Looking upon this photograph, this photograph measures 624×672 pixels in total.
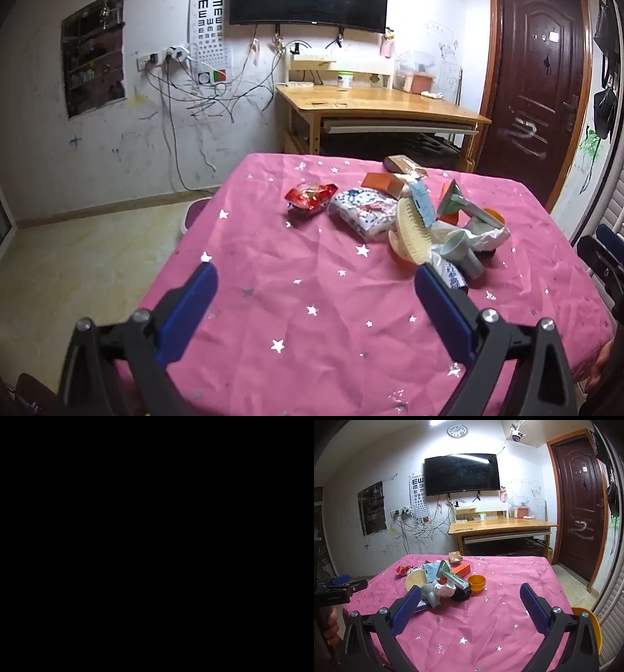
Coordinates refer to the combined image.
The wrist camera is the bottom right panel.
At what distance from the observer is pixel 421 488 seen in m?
1.314

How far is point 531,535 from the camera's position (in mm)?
1013

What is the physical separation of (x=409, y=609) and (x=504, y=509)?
5.437 ft

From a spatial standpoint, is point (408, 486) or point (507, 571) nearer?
point (507, 571)

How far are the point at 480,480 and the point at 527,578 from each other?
143.6cm

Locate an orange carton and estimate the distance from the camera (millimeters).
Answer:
(462, 570), 302 millimeters

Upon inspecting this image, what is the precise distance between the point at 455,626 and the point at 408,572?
21.5 cm

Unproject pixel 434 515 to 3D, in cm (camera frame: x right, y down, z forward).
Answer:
(-46.2, -48.9, 146.4)

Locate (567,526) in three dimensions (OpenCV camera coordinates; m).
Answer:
(1.457, -0.383, 1.287)

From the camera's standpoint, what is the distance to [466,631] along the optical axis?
0.158m

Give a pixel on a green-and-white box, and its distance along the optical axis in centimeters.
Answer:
(452,576), 24.4 centimeters

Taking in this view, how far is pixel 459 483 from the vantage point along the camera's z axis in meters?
1.306

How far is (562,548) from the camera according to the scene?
147.3 centimetres

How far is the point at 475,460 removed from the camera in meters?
1.210

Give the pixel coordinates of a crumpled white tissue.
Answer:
[444,588]

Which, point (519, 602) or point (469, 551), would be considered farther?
point (469, 551)

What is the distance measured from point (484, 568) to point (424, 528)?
1.377 metres

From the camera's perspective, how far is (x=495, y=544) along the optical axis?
1.306m

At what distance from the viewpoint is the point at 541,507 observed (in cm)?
161.0

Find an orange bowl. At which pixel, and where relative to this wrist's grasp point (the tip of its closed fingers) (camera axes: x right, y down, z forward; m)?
[476, 580], offset (0.016, 0.029, 0.145)

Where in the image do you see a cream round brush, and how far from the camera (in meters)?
(415, 580), 0.256 meters
